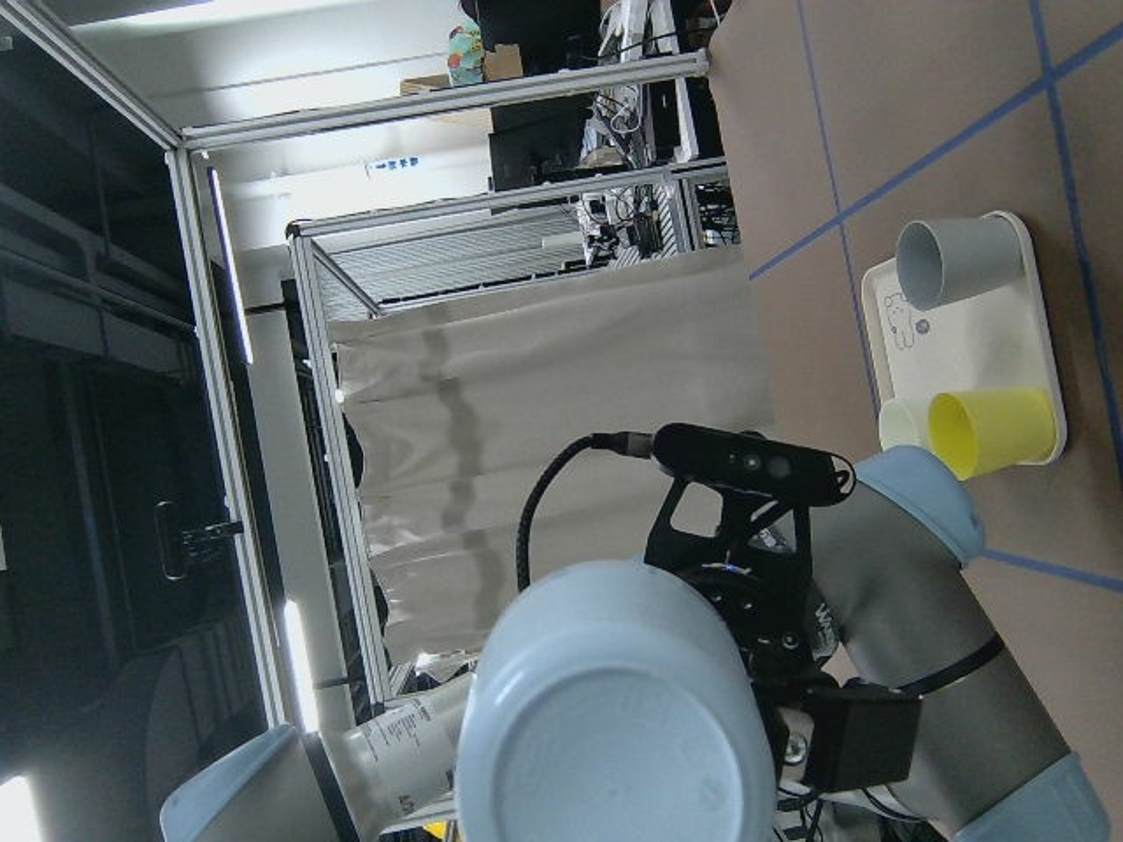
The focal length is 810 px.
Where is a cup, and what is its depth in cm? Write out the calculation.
Location: (950, 258)
Edge pixels: (956, 219), (963, 298)
Size in pixels = sqrt((963 - 956)^2 + (298 - 219)^2) = 79 px
True size ≈ 6.5 cm
Depth = focal length * true size / size in pixels = 810 * 6.5 / 79 = 66.6 cm
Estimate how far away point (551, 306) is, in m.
1.957
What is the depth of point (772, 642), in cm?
34.2
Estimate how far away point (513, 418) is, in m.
1.966
